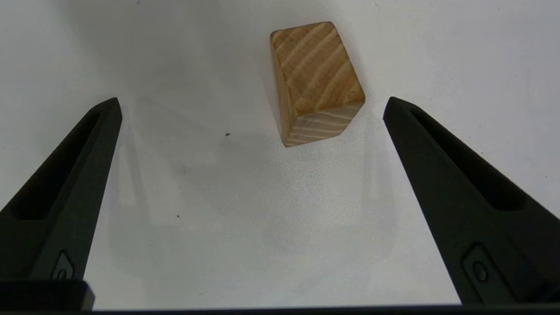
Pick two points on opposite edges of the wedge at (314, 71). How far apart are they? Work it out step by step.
True span ≈ 4.6 cm
Endpoints: (305, 25), (327, 138)
Apparent span = √((327 − 305)² + (138 − 25)²) = 115 px
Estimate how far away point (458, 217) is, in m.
0.09
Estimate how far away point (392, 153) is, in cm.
16.1
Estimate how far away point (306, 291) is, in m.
0.18
